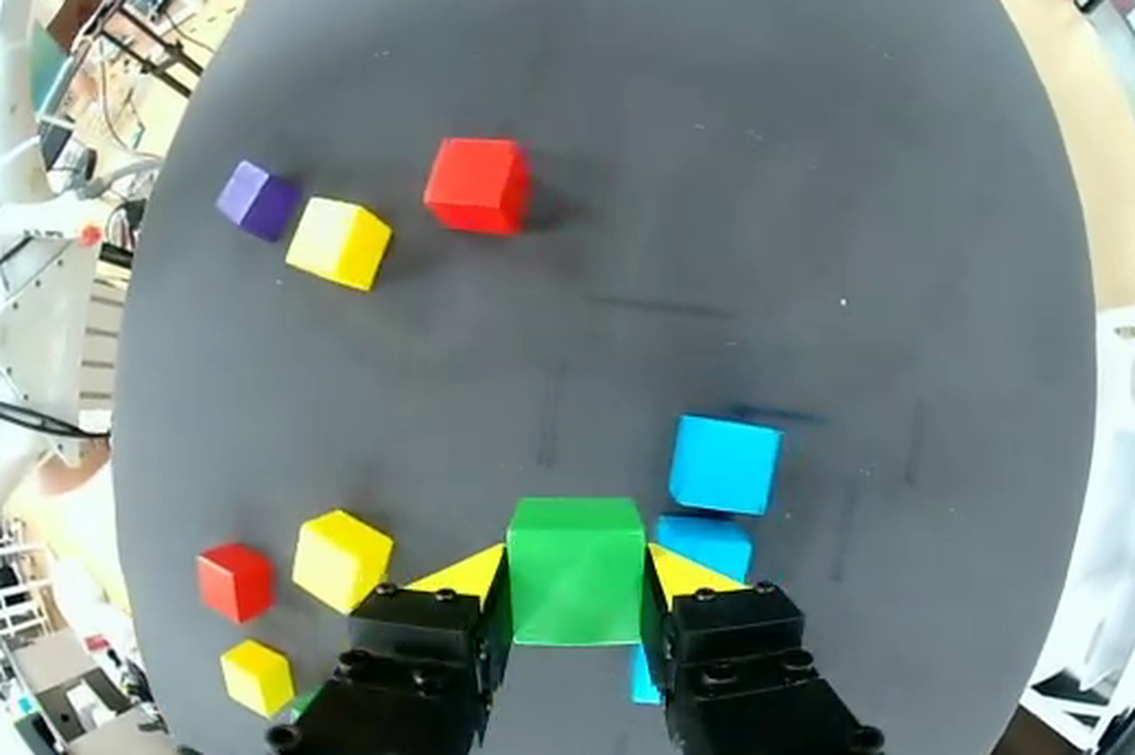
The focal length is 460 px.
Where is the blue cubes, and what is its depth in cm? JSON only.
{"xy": [725, 465], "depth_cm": 14.6}
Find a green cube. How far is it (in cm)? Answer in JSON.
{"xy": [577, 568], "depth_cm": 9.3}
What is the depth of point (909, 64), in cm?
17.4
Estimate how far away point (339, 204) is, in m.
0.16
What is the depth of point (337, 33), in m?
0.20
